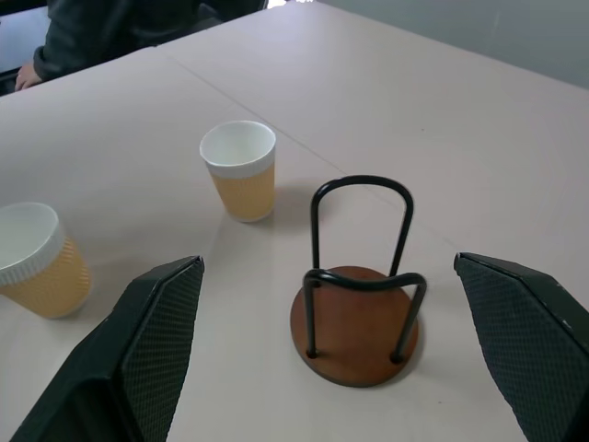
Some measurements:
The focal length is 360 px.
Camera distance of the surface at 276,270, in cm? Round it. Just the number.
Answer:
34
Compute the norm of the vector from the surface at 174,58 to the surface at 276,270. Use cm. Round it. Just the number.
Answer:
53
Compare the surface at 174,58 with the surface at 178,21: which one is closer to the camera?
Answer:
surface at 174,58
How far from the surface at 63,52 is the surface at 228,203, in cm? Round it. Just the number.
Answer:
82
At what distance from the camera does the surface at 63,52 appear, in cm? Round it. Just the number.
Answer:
90
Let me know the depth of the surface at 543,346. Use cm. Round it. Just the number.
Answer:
7
